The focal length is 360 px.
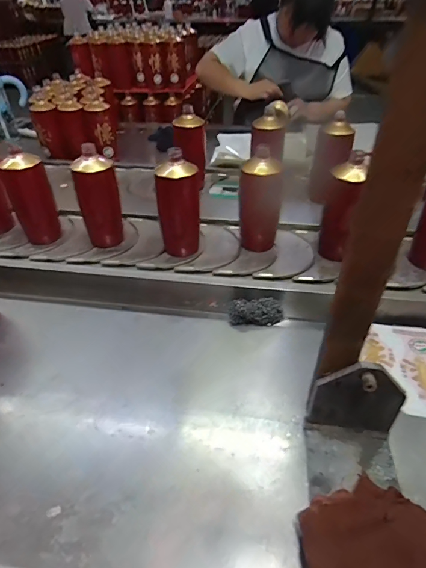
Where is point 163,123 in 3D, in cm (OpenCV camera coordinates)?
(-20.0, -65.7, 146.4)

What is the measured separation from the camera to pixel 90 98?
1074 millimetres

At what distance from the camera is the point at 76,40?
1.38 m

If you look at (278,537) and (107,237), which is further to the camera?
(107,237)

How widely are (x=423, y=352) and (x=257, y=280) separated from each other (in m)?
0.29

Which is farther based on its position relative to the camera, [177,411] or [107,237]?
[107,237]

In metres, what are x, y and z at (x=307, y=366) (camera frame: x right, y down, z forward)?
(0.146, 0.126, 0.551)

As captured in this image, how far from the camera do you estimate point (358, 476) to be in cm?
40.7

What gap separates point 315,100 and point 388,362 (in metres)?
1.16

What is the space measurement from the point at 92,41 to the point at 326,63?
2.947ft

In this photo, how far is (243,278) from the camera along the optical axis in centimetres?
66.7

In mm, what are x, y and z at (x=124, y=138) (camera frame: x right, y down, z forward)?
(-335, -552, 1363)

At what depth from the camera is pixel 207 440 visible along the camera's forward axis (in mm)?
454

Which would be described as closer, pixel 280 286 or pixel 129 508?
pixel 129 508

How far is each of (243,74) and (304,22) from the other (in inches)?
10.59

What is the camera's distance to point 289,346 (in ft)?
1.93

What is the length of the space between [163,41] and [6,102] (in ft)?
2.00

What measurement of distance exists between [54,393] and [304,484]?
1.196 feet

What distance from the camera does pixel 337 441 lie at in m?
0.44

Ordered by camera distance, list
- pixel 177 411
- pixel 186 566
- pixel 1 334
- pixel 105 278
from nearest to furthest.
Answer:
pixel 186 566, pixel 177 411, pixel 1 334, pixel 105 278

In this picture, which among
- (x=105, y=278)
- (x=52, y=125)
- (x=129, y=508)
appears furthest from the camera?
(x=52, y=125)

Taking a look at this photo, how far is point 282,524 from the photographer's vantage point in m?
0.38

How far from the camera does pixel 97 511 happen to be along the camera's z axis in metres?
0.40
